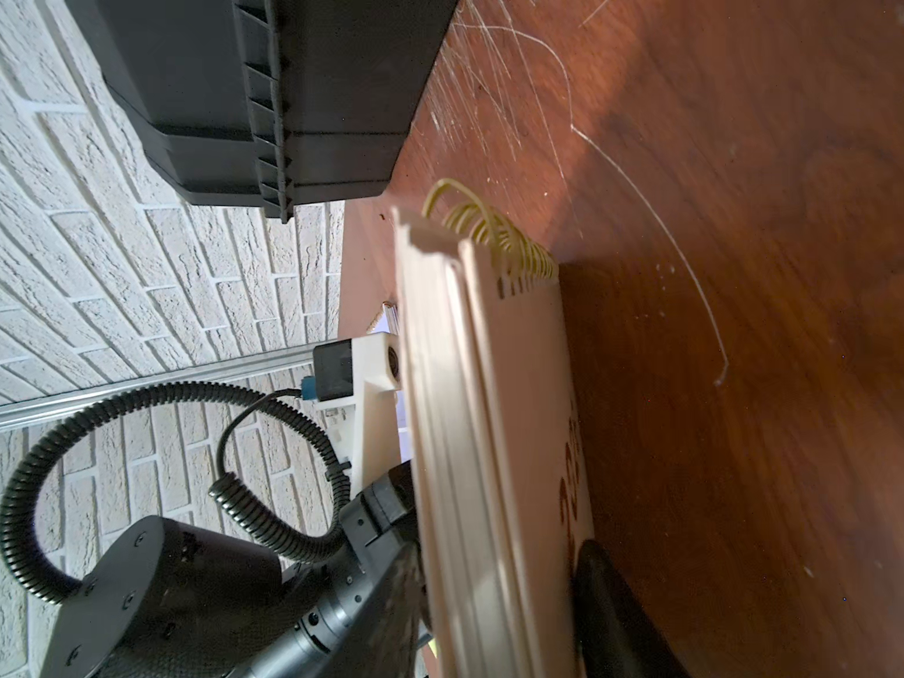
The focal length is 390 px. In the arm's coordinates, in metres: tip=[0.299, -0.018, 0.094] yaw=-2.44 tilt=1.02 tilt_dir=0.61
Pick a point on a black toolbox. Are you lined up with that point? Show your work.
Black toolbox: pixel (265, 95)
Spot straight below the gripper: (711, 449)
Error right in the picture ≈ -0.229 m
Error up in the picture ≈ 0.120 m
Picture right, in the arm's axes = (cos(yaw), sin(yaw)) = (cos(-2.44), sin(-2.44)) = (-0.764, -0.645)
Picture up, in the arm's axes = (-sin(yaw), cos(yaw)) = (0.645, -0.764)
Move = error right × picture right + error up × picture up = -0.229 × (-0.764, -0.645) + 0.120 × (0.645, -0.764) = (0.252, 0.056) m
Target = tip + move = (0.299, -0.018) + (0.252, 0.056) = (0.551, 0.038) m
Distance to move = √(0.252² + 0.056²) = 0.258 m
Lined up (within 0.02 m)? 0.258 ≥ 0.02, so no
